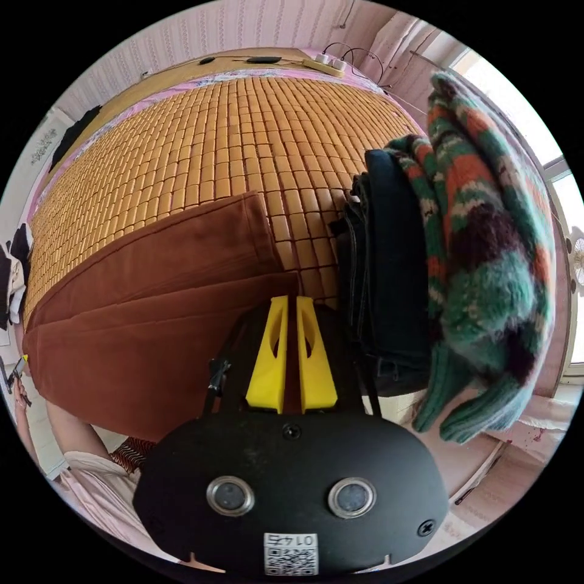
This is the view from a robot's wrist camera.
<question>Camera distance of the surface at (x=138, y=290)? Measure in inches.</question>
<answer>5.7 in</answer>
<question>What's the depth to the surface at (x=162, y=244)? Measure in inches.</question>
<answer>6.0 in</answer>
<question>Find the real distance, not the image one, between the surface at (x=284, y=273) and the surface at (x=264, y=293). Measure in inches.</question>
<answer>1.1 in</answer>
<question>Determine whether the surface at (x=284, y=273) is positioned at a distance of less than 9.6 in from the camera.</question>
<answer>Yes</answer>
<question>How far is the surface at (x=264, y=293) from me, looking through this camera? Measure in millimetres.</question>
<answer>159 mm</answer>
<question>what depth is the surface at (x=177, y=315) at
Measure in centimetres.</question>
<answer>14.7 cm</answer>
